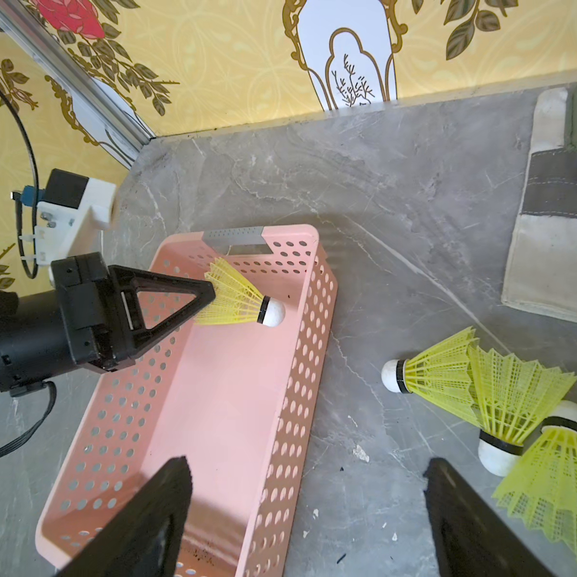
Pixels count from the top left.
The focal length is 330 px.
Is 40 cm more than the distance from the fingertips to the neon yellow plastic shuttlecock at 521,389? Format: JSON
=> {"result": true}
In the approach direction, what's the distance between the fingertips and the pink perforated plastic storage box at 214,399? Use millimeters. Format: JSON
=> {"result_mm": 209}
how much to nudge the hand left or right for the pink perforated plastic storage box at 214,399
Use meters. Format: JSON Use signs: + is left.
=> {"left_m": 0.10}
